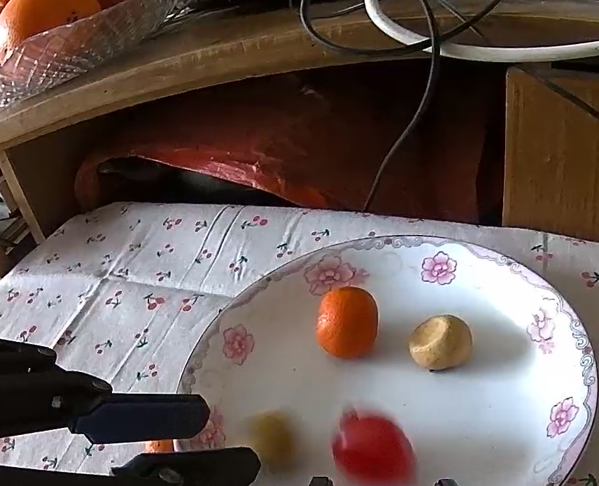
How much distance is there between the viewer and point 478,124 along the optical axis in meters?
0.435

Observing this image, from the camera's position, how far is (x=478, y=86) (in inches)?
18.26

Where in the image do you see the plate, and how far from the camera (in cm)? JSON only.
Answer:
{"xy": [521, 474], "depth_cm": 16.6}

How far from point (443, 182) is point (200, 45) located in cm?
22.7

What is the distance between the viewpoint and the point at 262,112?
0.418m

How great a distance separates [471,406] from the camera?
209 millimetres

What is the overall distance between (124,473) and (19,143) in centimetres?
34.1

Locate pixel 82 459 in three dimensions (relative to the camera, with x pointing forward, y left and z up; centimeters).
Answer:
(24.4, 12.1, -10.8)

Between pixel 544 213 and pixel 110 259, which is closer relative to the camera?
pixel 544 213

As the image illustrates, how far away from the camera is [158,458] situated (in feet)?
0.474

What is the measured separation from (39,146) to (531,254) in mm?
417

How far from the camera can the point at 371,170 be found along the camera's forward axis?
0.396 metres

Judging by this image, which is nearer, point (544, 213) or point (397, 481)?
point (397, 481)

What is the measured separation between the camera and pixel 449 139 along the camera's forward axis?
1.432 feet

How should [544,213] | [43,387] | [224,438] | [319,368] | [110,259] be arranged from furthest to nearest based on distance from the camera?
[110,259], [544,213], [319,368], [224,438], [43,387]

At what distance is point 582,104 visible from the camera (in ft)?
0.699

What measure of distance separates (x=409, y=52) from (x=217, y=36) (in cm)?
13.7

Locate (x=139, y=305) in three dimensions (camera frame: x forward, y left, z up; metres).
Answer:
(0.336, 0.107, -0.038)
